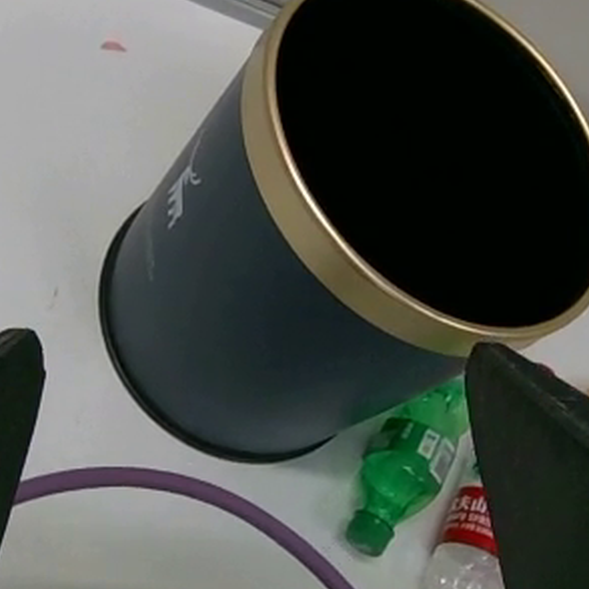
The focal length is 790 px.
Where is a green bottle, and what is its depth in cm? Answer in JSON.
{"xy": [409, 457], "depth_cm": 56.7}
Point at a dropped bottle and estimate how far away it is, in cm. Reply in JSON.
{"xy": [463, 583], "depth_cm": 55.4}
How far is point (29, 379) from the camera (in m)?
0.145
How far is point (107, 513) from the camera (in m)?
0.509
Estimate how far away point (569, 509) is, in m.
0.096
